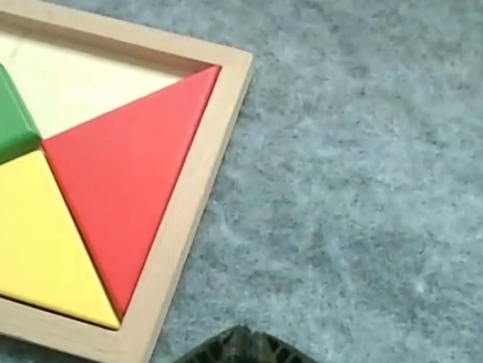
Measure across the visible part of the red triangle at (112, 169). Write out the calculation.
Real size ≈ 4.7 cm
Edge pixels: (43, 142), (171, 192)
Size in pixels = √((171 - 43)² + (192 - 142)²) = 137 px
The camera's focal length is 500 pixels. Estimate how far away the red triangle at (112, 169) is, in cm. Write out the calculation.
Distance = focal length · real size / size in pixels = 500 · 4.7 / 137 = 17.2 cm
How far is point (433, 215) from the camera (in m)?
0.17
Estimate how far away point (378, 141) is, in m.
0.18
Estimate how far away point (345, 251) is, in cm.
16.7
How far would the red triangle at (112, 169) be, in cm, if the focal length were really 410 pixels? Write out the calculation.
Distance = focal length · real size / size in pixels = 410 · 4.7 / 137 = 14.1 cm
